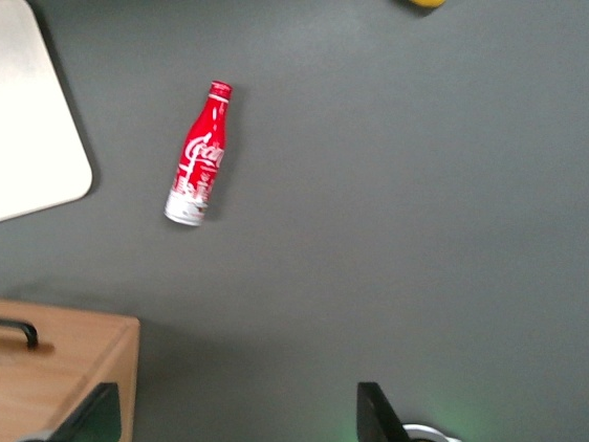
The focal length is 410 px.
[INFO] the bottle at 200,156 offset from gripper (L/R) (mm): left: 68
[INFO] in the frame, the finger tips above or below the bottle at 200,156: below
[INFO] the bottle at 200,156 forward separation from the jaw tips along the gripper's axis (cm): 38.4
